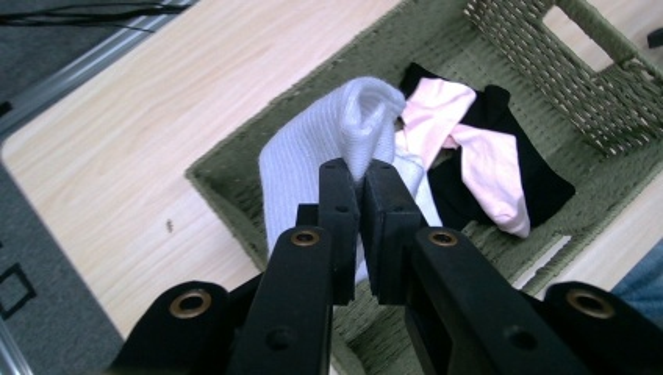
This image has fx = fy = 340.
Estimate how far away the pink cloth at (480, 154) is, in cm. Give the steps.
Real size ≈ 16.2 cm
Edges: (409, 96), (521, 187)
Apparent size = √((521 - 409)² + (187 - 96)²) = 144 px
Distance from the camera = focal length × real size / apparent size = 340 × 16.2 / 144 = 38.2 cm
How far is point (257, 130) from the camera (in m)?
0.309
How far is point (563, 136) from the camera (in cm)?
40.6
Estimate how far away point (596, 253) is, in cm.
38.8
